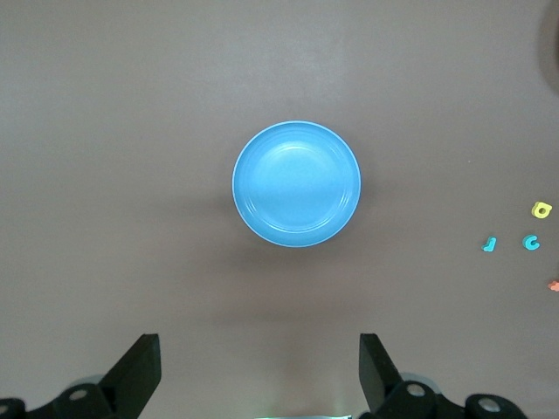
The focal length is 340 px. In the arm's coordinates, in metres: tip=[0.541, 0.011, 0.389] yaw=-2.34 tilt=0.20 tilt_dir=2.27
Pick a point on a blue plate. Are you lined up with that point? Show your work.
Blue plate: at (297, 183)
Going straight down, the gripper lands at: (280, 183)
Offset right in the image: about 0.028 m
Offset up in the image: about -0.001 m
Image right, in the arm's axes = (cos(yaw), sin(yaw)) = (cos(-2.34), sin(-2.34)) = (-0.696, -0.718)
Image up, in the arm's axes = (-sin(yaw), cos(yaw)) = (0.718, -0.696)
Move = offset right * image right + offset up * image up = 0.028 * (-0.696, -0.718) + (-0.001) * (0.718, -0.696) = (-0.020, -0.019) m
Target = tip + move = (0.541, 0.011) + (-0.020, -0.019) = (0.521, -0.008) m
Length of the move = sqrt((-0.020)^2 + (-0.019)^2) = 0.028 m
Lined up (within 0.02 m)? 0.028 >= 0.02, so no
